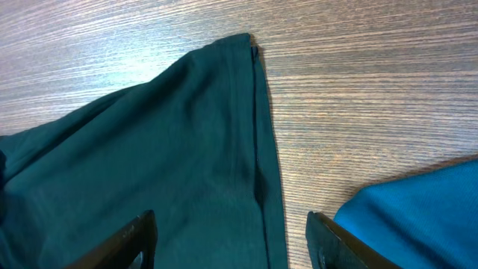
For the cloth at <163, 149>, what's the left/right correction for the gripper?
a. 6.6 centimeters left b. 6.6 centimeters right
a.
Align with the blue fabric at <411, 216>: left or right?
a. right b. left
a.
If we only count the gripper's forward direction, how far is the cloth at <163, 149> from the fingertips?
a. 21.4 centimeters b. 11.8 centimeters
b.
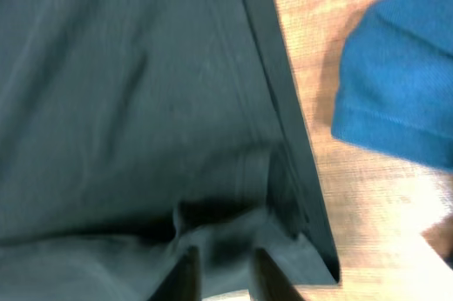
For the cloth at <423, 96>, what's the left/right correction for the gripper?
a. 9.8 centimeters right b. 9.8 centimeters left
a.
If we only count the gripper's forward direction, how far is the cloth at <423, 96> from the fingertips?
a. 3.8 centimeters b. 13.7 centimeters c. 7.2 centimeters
c.
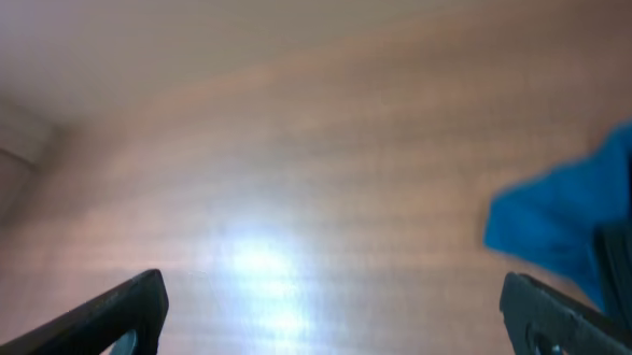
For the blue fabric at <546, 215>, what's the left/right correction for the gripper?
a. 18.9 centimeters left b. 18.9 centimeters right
b.
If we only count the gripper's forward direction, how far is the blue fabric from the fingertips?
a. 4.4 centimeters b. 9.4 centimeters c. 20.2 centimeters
c.
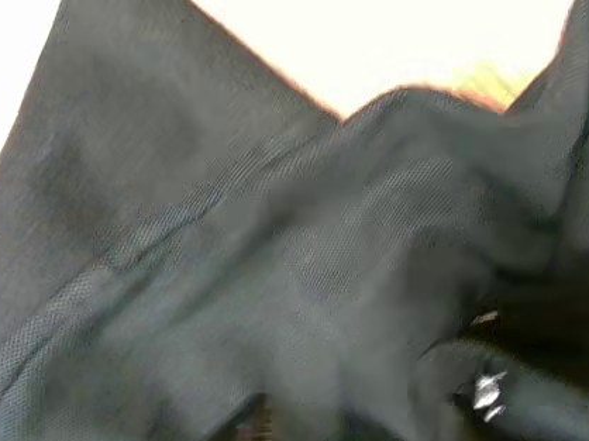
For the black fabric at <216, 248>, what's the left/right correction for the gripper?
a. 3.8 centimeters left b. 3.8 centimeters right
a.
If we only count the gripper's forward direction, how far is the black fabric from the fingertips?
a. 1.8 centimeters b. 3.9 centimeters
b.
